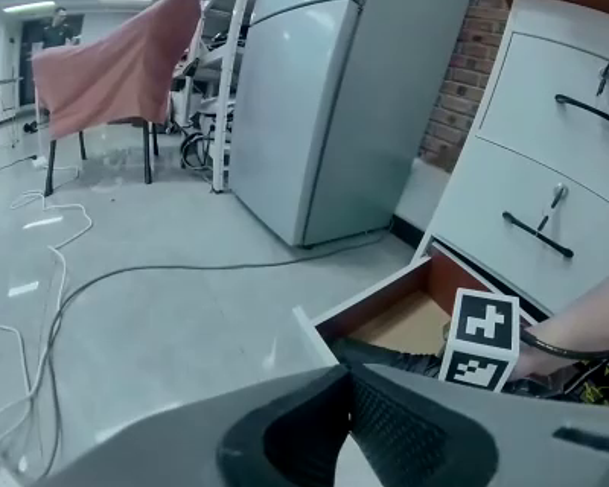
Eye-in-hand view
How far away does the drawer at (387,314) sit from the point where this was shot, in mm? 430mm
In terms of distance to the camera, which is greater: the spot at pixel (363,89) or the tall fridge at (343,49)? The spot at pixel (363,89)
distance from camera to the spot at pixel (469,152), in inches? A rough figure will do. 12in
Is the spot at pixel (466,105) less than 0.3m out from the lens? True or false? False
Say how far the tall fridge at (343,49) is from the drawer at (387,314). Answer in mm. 581mm
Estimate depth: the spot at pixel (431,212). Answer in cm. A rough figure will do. 84cm
